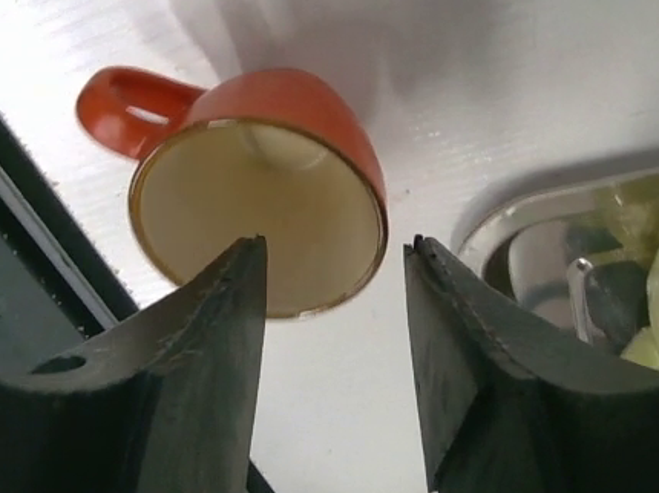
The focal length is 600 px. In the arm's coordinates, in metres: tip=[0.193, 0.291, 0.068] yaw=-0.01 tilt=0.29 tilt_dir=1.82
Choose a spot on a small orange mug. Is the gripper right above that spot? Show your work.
Small orange mug: pixel (264, 153)
Spot straight below the gripper: (336, 248)
Error right in the image ≈ -0.026 m
Error up in the image ≈ 0.001 m
Image right, in the arm's axes = (cos(yaw), sin(yaw)) = (cos(-0.01), sin(-0.01)) = (1.000, -0.010)
Image up, in the arm's axes = (-sin(yaw), cos(yaw)) = (0.010, 1.000)
Move = error right × image right + error up × image up = -0.026 × (1.000, -0.010) + 0.001 × (0.010, 1.000) = (-0.026, 0.001) m
Goal = tip + move = (0.193, 0.291) + (-0.026, 0.001) = (0.167, 0.292) m
Length of the move = √((-0.026)² + 0.001²) = 0.026 m
Lined up (within 0.02 m)? 0.026 ≥ 0.02, so no
